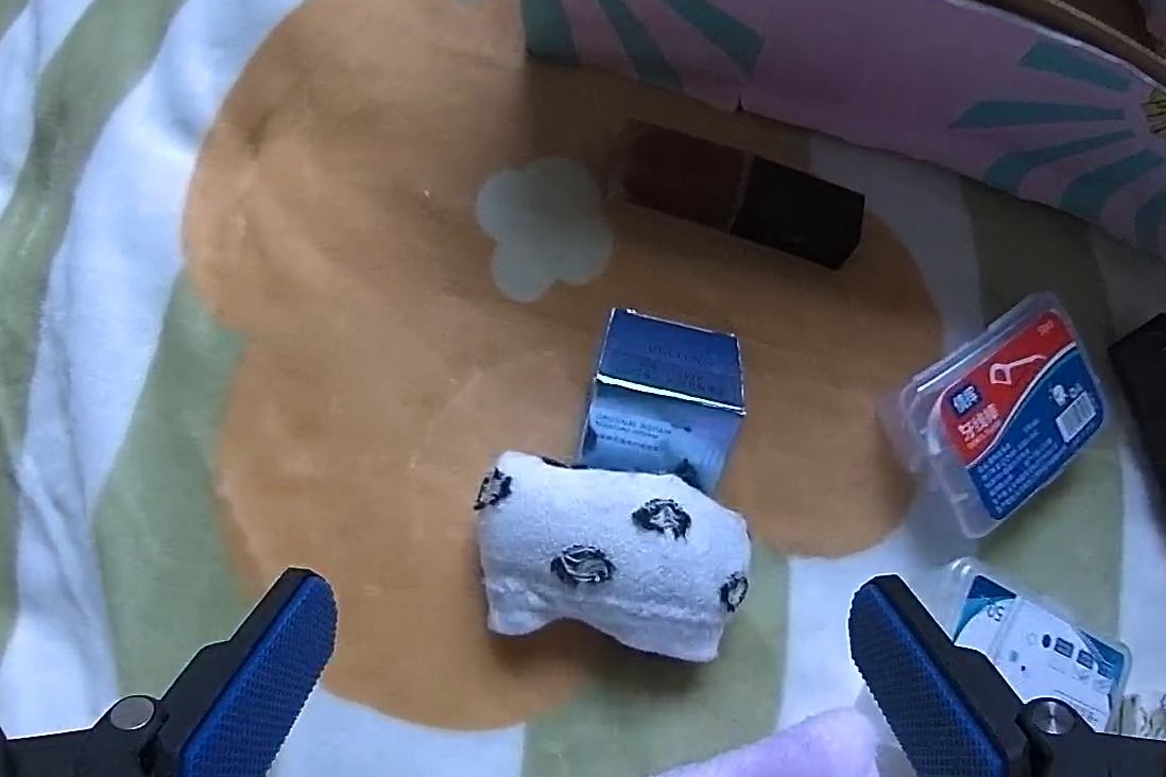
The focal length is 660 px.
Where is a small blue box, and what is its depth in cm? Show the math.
Position in the image: (665, 408)
Endpoints: (592, 384), (743, 420)
Apparent size = sqrt((743 - 592)**2 + (420 - 384)**2) = 155 px
Physical size ~ 4.1 cm
Distance from the camera = focal length * physical size / apparent size = 660 * 4.1 / 155 = 17.5 cm
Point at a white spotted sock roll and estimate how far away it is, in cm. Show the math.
Position in the image: (612, 567)
Endpoints: (477, 538), (746, 578)
Apparent size = sqrt((746 - 477)**2 + (578 - 538)**2) = 272 px
Physical size ~ 6.6 cm
Distance from the camera = focal length * physical size / apparent size = 660 * 6.6 / 272 = 16.0 cm
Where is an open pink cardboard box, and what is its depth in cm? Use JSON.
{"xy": [893, 26], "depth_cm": 16.2}
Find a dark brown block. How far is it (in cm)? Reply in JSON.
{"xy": [744, 195], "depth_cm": 20.5}
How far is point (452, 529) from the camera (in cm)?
18.0
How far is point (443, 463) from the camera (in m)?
0.185
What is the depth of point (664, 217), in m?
0.212
